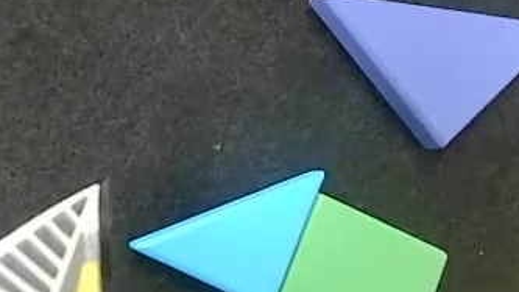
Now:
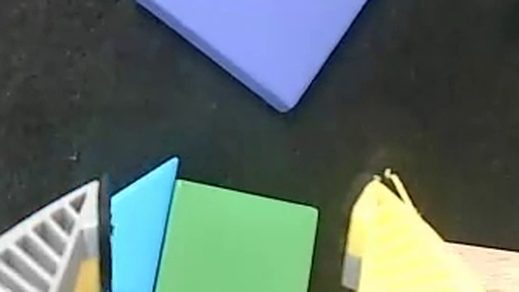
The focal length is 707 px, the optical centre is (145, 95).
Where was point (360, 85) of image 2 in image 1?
[506, 138]
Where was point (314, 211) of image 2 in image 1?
[442, 254]
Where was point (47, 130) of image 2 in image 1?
[198, 114]
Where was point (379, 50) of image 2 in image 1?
out of view
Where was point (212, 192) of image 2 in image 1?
[349, 213]
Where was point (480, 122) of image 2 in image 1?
out of view
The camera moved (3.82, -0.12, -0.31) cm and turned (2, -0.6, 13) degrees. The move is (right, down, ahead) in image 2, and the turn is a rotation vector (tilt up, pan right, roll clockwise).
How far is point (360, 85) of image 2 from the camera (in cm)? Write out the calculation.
In image 1: (506, 138)
Lens distortion: small
Without the rotation = (506, 138) rotated by (-2, 0.6, -13) degrees = (519, 79)
Shift in x = 519 - 360 = 159 px
Pixels from centre = 519 - 145 = 374 px
Depth = (focal length * move right - pixels from centre * move ahead) / shift = (707 * 3.82 - 374 * (-0.31)) / 159 = (2700.74 - (-115.94)) / 159 = 2816.68 / 159 = 17.7 cm
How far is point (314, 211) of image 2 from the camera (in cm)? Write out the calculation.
In image 1: (442, 254)
Lens distortion: small
Without the rotation = (442, 254) rotated by (-2, 0.6, -13) degrees = (484, 208)
Shift in x = 484 - 314 = 170 px
Pixels from centre = 484 - 145 = 339 px
Depth = (focal length * move right - pixels from centre * move ahead) / shift = (707 * 3.82 - 339 * (-0.31)) / 170 = (2700.74 - (-105.09)) / 170 = 2805.83 / 170 = 16.5 cm
